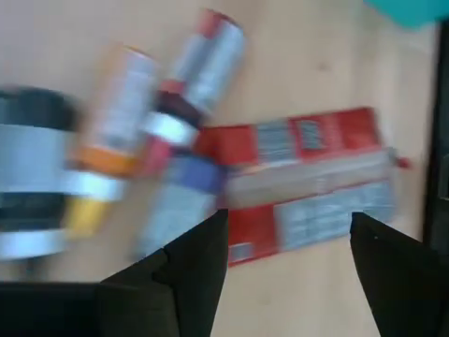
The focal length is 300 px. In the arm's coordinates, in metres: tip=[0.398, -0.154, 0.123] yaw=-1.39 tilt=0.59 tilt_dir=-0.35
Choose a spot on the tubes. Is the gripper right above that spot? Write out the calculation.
Tubes: at (118, 122)
Going straight down, the gripper lands at: (220, 220)
Error right in the image ≈ -0.071 m
Error up in the image ≈ 0.060 m
Image right, in the arm's axes = (cos(yaw), sin(yaw)) = (cos(-1.39), sin(-1.39)) = (0.180, -0.984)
Image up, in the arm's axes = (-sin(yaw), cos(yaw)) = (0.984, 0.180)
Move = error right × image right + error up × image up = -0.071 × (0.180, -0.984) + 0.060 × (0.984, 0.180) = (0.046, 0.081) m
New position = tip + move = (0.398, -0.154) + (0.046, 0.081) = (0.444, -0.073) m
Distance to move = √(0.046² + 0.081²) = 0.093 m
Lined up (within 0.02 m)? 0.093 ≥ 0.02, so no
